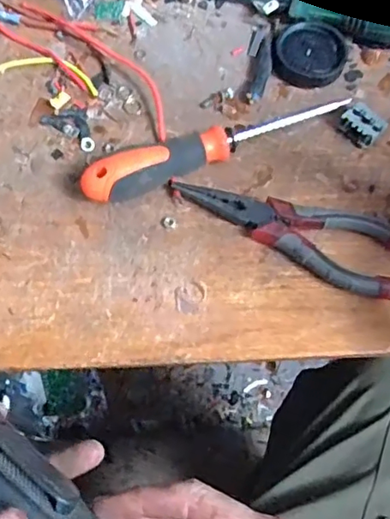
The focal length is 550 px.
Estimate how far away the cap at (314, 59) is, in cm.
41.2
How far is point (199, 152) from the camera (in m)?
0.365
